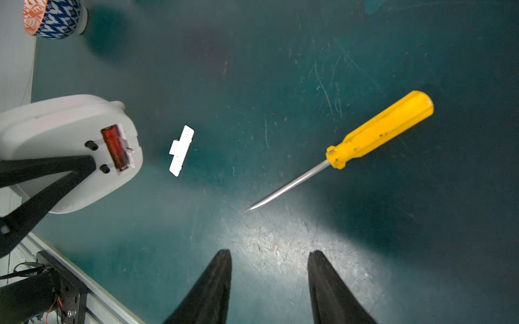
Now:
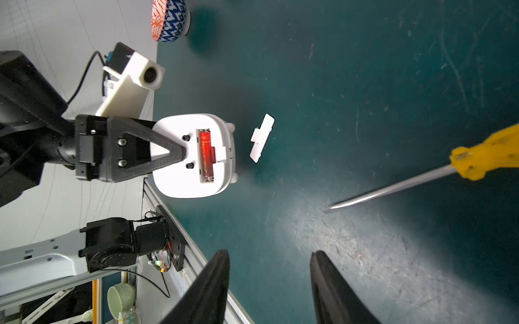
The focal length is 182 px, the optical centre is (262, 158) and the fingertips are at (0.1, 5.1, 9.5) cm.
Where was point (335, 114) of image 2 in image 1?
[248, 124]
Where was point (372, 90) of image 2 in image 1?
[275, 104]
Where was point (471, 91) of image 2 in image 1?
[334, 106]
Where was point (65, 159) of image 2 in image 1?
out of view
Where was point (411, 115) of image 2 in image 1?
[302, 123]
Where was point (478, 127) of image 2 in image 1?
[340, 131]
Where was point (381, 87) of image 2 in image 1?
[281, 101]
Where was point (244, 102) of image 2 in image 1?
[160, 113]
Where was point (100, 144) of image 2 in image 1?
out of view
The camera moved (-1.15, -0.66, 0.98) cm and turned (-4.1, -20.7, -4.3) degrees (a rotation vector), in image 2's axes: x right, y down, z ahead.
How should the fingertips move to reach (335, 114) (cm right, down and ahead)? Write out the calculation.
Same point in image 1: (248, 124)
Lens distortion: small
With the camera's turn undone = (248, 124) rotated by (4.1, 20.7, 4.3) degrees = (319, 110)
Shift in x = 319 - 335 = -16 px
Pixels from centre = 319 - 262 = 57 px
Depth = (focal length * move right - pixels from centre * move ahead) / shift = (182 * (-1.15) - 57 * 0.98) / (-16) = (-209.3 - 55.86) / (-16) = -265.16 / (-16) = 16.6 cm
Right of the camera: about 6.6 cm
Down from the camera: about -3.8 cm
From the fingertips = (right, down, depth) - fingertips = (6.6, -3.8, 16.6) - (0.1, 5.1, 9.5) = (6.5, -8.9, 7.1) cm
Would the fingertips close on that exact spot? no
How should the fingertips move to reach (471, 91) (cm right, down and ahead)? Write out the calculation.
Same point in image 1: (334, 106)
Lens distortion: small
With the camera's turn undone = (334, 106) rotated by (4.1, 20.7, 4.3) degrees = (437, 86)
Shift in x = 437 - 471 = -34 px
Pixels from centre = 437 - 262 = 175 px
Depth = (focal length * move right - pixels from centre * move ahead) / shift = (182 * (-1.15) - 175 * 0.98) / (-34) = (-209.3 - 171.5) / (-34) = -380.8 / (-34) = 11.2 cm
Right of the camera: about 12.9 cm
Down from the camera: about -3.9 cm
From the fingertips = (right, down, depth) - fingertips = (12.9, -3.9, 11.2) - (0.1, 5.1, 9.5) = (12.8, -9.0, 1.7) cm
Would the fingertips close on that exact spot? no
